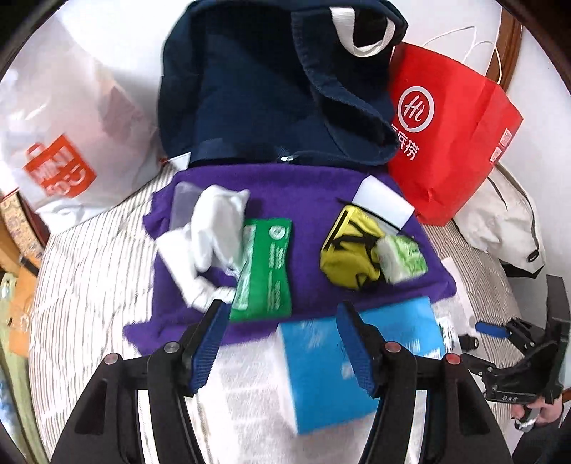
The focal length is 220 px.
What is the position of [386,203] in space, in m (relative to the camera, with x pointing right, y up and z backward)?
(0.139, 0.059, -0.263)

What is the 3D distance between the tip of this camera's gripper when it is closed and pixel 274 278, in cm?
7.9

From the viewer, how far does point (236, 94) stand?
0.264 meters

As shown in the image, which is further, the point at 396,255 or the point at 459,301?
the point at 459,301

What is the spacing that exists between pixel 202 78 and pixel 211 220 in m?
0.243

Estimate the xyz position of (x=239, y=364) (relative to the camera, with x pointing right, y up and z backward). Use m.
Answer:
(-0.039, -0.108, -0.181)

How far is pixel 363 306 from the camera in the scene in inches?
7.60

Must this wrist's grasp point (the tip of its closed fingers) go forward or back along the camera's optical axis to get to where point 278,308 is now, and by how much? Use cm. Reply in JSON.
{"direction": "forward", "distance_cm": 6.0}

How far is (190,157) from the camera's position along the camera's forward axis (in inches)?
10.06

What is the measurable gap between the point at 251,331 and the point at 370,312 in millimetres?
100

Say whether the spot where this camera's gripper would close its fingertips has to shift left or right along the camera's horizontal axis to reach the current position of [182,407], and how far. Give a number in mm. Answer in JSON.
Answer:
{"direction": "left", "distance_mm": 31}

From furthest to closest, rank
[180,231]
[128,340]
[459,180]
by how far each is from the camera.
[459,180] → [180,231] → [128,340]

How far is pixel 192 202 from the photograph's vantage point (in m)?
0.239

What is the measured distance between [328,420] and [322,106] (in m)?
0.381

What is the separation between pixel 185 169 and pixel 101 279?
0.621 ft

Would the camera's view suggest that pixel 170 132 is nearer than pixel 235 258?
No

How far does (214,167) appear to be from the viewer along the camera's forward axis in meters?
0.264

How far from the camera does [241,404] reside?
0.519 feet

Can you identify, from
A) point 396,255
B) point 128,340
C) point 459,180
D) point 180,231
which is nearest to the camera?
point 128,340

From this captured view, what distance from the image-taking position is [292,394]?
124 mm

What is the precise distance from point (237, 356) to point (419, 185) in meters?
0.338

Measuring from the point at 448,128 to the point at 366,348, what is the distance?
0.313 meters

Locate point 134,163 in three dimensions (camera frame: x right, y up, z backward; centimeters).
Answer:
(-21.1, 12.1, -24.5)

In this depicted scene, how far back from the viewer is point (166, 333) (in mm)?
149

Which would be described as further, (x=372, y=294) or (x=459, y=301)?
(x=459, y=301)

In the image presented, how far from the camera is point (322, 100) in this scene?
0.913 ft

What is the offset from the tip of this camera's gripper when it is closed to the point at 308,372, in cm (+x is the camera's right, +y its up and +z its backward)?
(1.9, -5.1, -0.2)
